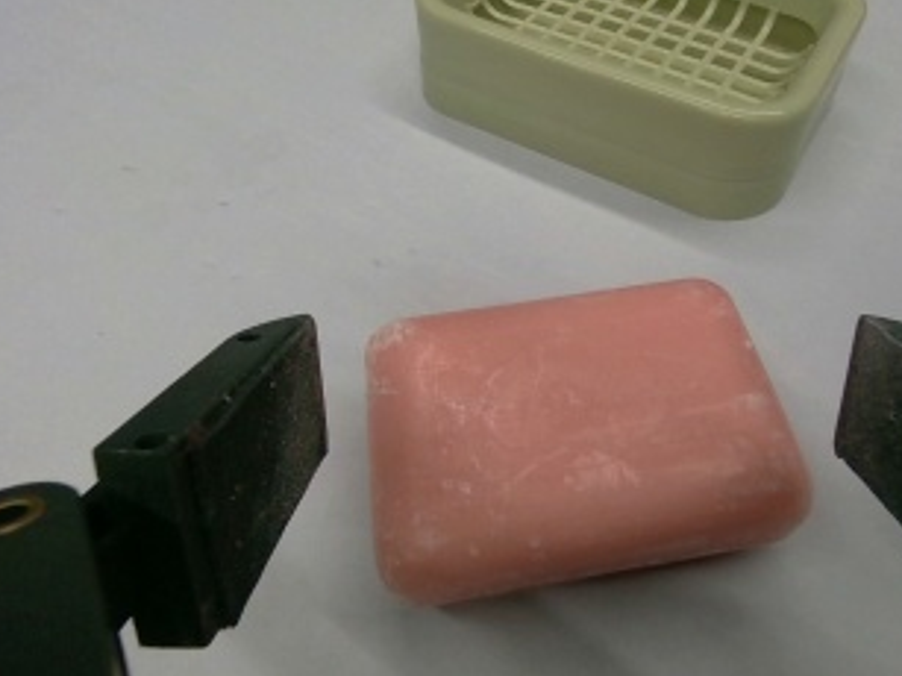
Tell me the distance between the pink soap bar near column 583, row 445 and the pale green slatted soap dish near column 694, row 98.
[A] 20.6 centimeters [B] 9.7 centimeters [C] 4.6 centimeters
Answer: B
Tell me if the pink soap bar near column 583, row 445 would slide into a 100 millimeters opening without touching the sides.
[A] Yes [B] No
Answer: A
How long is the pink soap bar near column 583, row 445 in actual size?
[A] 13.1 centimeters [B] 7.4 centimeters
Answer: B
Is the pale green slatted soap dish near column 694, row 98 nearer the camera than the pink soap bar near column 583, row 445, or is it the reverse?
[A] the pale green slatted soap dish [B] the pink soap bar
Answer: B
